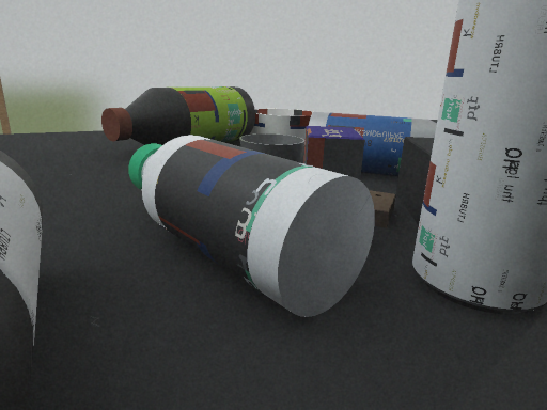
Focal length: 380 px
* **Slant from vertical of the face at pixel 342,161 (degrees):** 0
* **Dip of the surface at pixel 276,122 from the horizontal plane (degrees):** 89
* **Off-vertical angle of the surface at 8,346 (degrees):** 11
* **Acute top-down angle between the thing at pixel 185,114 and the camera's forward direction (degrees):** 37
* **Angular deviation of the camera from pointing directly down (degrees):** 71
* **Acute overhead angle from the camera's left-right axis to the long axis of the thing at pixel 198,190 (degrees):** 48
